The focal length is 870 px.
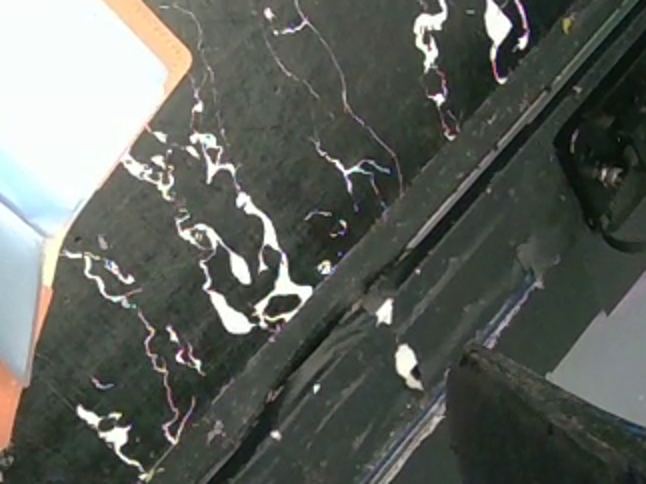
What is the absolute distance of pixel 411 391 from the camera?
417mm

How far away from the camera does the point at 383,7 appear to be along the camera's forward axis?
1.162ft

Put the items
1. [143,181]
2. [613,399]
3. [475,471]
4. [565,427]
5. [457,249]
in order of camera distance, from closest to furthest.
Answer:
[565,427] < [475,471] < [143,181] < [457,249] < [613,399]

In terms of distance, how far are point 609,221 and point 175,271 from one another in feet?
0.836

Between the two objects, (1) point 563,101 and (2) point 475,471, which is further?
(1) point 563,101

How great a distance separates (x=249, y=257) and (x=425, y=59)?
116 mm

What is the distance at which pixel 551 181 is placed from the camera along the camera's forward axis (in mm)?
451

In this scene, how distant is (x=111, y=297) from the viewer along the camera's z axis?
302mm

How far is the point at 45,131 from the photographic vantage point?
0.865ft

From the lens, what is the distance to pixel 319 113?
34.5 centimetres

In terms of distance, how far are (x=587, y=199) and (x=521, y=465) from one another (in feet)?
1.189

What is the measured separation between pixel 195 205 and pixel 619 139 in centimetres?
24.6

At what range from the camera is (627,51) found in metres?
0.462

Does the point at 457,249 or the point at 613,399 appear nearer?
the point at 457,249

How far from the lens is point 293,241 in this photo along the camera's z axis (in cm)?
35.0

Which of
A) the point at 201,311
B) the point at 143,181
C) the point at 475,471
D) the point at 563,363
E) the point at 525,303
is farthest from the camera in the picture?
the point at 563,363

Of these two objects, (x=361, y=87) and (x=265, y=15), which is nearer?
(x=265, y=15)

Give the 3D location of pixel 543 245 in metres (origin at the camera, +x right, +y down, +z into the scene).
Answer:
(0.109, 0.002, 0.456)

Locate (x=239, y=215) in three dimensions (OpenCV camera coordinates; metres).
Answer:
(-0.033, -0.010, 0.331)

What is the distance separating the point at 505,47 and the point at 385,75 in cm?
7.3

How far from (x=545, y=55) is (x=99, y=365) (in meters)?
0.255

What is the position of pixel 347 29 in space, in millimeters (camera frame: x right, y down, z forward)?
(8, -84, 345)

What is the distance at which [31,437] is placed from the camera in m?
0.293
